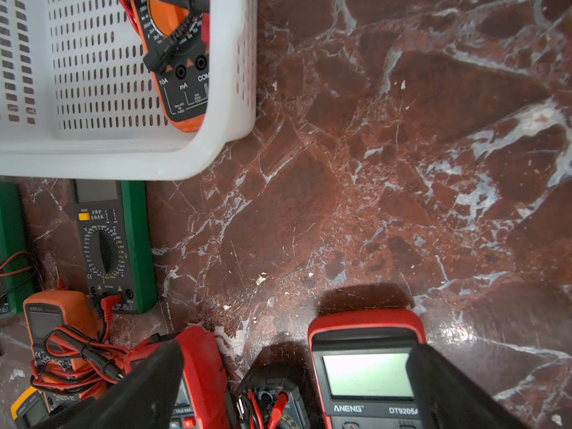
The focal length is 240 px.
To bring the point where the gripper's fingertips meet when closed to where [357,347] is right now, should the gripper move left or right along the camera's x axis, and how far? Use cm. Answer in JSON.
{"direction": "right", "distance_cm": 5.0}

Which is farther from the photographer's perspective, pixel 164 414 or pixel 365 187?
pixel 365 187

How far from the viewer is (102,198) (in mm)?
260

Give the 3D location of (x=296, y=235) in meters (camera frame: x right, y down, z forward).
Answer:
(0.009, 0.018, 0.219)

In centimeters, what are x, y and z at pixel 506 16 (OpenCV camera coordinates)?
(14.4, -12.0, 15.4)

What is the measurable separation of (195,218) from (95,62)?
194 millimetres

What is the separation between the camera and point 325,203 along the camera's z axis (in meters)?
0.21

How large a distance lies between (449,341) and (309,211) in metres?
0.15

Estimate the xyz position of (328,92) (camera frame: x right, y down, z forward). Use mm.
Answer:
(34, -92, 196)

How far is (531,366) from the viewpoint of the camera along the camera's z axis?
169 millimetres

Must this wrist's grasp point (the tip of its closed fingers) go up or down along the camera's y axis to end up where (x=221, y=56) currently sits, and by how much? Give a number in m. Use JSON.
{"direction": "up", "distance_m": 0.118}

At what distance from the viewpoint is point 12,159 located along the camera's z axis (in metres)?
0.17

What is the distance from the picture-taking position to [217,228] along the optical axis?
24.6 cm

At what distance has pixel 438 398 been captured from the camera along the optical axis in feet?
0.25

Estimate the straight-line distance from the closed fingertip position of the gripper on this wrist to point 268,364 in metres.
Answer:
0.17

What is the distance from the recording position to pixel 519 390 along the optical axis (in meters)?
0.17

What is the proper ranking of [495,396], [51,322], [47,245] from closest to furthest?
1. [495,396]
2. [51,322]
3. [47,245]

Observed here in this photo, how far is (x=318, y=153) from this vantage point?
0.20 metres

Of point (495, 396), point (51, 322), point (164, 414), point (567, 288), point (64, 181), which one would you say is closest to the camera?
point (164, 414)

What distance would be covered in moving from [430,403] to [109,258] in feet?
0.99

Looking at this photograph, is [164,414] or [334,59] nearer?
[164,414]

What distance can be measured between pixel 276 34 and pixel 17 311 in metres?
0.45

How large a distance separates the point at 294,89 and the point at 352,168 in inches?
3.15

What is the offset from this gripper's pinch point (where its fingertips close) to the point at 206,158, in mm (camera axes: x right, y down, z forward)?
(-42, -77, 24)

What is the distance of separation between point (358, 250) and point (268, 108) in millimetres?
139

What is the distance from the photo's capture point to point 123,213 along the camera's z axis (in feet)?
0.83

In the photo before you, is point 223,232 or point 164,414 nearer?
point 164,414
